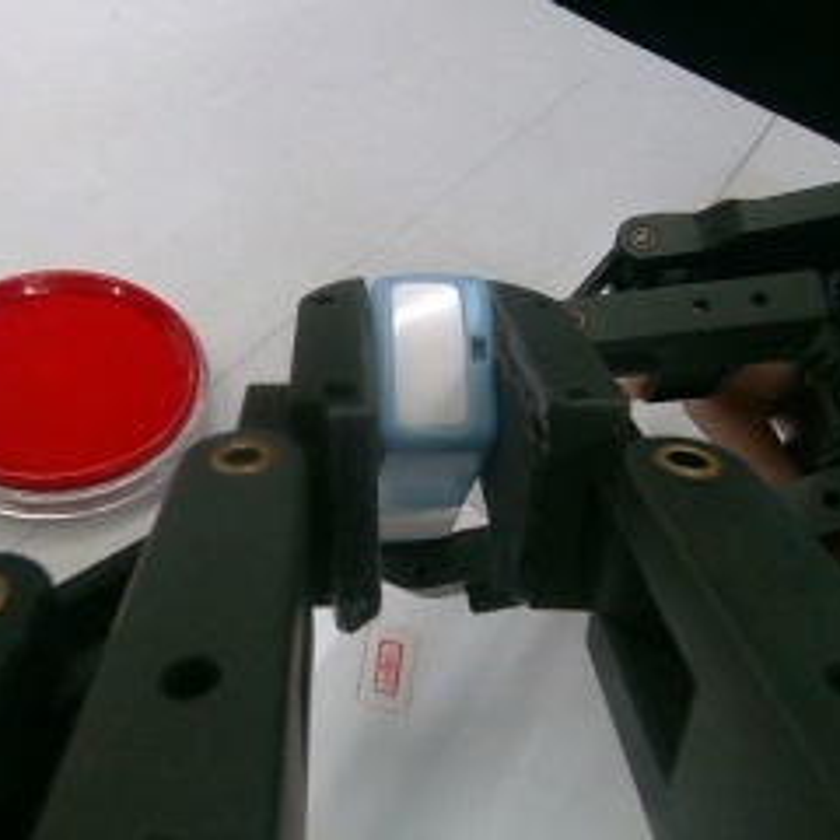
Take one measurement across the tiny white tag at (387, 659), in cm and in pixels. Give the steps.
Actual size ≈ 2.0 cm
Opposite edges: (382, 707), (392, 627)
Size in the image = sqrt((392 - 382)^2 + (707 - 627)^2) = 81 px
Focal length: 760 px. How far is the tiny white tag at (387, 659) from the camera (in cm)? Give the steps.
Depth = focal length * actual size / size in the image = 760 * 2.0 / 81 = 18.8 cm
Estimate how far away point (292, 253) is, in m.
0.276
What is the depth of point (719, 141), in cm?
39.6
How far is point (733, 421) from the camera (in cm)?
18.0
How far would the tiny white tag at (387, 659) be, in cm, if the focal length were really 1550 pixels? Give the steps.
Depth = focal length * actual size / size in the image = 1550 * 2.0 / 81 = 38.3 cm
